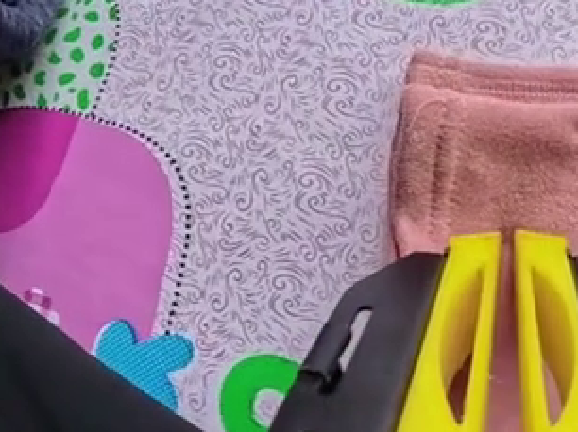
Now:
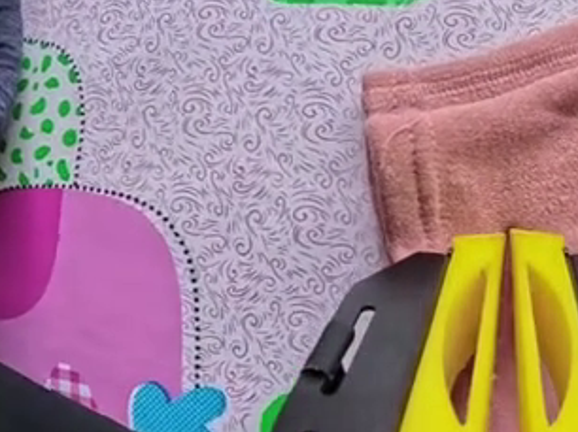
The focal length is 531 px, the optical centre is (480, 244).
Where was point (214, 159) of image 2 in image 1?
[233, 114]
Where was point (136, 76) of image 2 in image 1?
[175, 24]
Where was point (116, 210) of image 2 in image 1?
[127, 145]
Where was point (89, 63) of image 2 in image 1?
[131, 4]
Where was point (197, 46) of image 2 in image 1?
[239, 7]
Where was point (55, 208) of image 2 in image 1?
[67, 133]
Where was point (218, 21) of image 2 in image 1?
out of view
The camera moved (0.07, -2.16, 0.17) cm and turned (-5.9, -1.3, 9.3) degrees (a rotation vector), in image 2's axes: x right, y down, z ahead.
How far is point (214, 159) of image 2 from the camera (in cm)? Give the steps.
Same point in image 1: (233, 114)
Lens distortion: too large to triangulate
Estimated depth ≈ 18.4 cm
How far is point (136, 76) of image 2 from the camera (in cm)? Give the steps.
Same point in image 1: (175, 24)
Lens distortion: too large to triangulate
Estimated depth ≈ 18.1 cm
